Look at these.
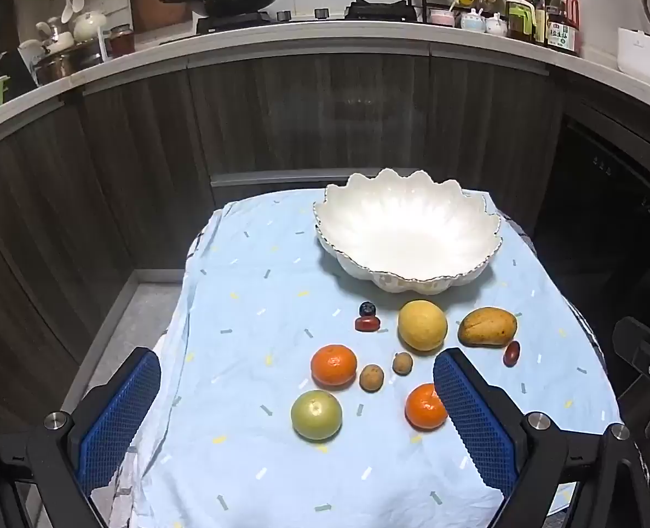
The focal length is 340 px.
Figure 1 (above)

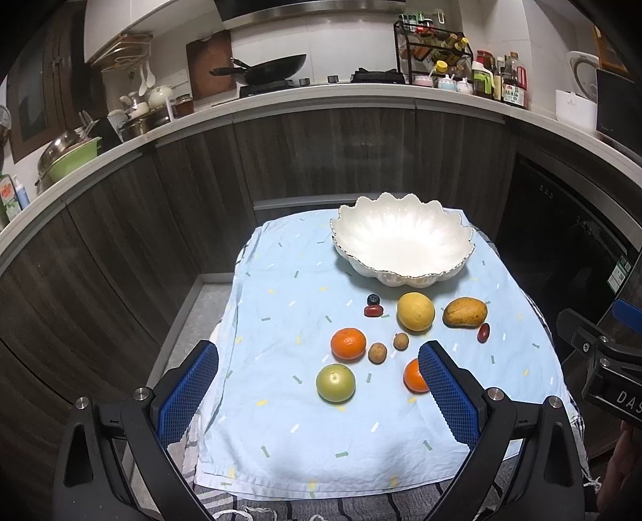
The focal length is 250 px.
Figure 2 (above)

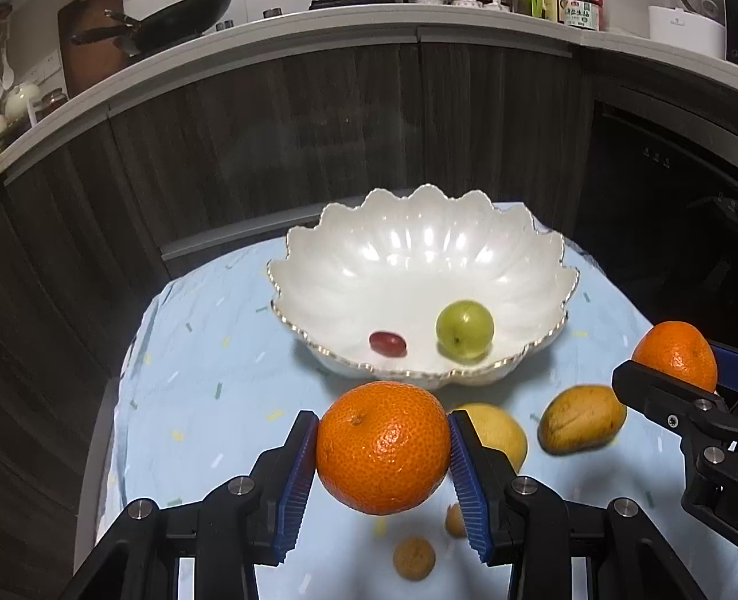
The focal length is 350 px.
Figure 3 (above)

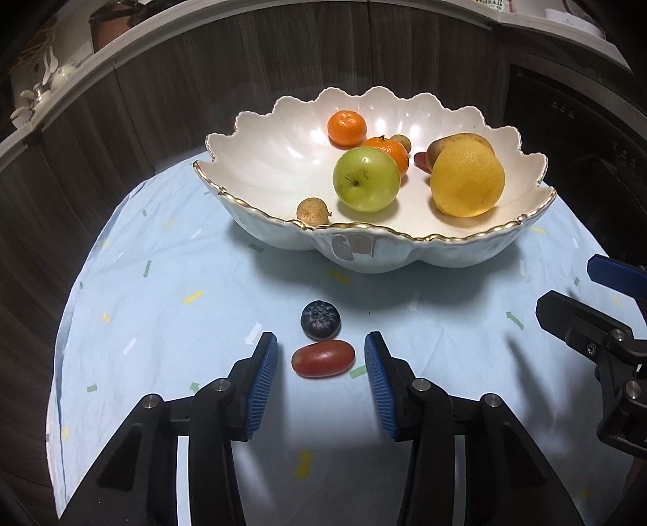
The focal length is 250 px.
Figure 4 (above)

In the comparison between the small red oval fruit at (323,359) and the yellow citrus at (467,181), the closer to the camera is the small red oval fruit.
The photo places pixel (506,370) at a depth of 4.0 in.
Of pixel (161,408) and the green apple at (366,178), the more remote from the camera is the green apple at (366,178).
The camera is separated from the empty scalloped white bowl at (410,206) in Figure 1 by 22.7 in.
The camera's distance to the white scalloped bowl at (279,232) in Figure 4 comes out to 4.5 in.
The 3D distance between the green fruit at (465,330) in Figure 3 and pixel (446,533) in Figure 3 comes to 5.9 in.
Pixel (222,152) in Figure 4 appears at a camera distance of 7.0 in.
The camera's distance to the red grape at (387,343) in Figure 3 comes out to 11.7 in.
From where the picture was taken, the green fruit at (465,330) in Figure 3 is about 10.5 in away.
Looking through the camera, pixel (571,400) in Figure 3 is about 8.6 in away.
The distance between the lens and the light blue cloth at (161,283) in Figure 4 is 6.4 in.
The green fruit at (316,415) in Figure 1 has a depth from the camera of 10.9 in.
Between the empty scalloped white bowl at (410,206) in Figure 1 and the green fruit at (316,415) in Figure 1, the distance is 16.3 in.
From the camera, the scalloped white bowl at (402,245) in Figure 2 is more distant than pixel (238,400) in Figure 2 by 8.5 in.
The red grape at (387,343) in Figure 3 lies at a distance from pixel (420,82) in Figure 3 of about 20.8 in.
